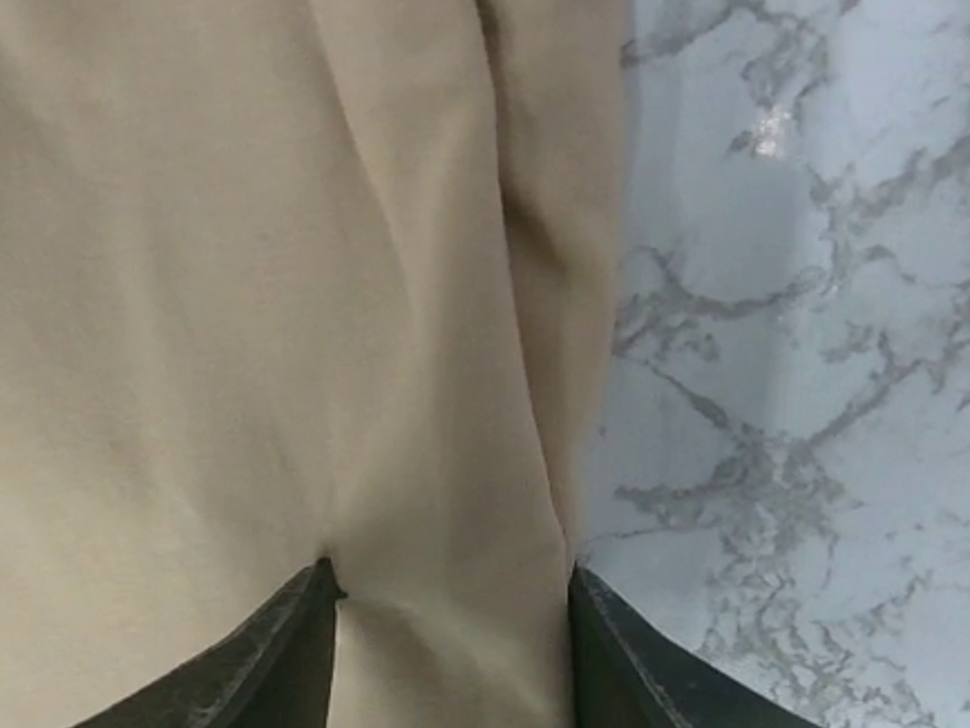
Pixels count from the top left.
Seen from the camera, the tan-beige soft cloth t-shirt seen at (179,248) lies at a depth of 5.2 inches.
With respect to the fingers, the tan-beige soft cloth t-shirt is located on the left.
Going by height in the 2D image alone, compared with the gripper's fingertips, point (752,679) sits lower.
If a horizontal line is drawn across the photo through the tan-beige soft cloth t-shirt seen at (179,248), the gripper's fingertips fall below it.
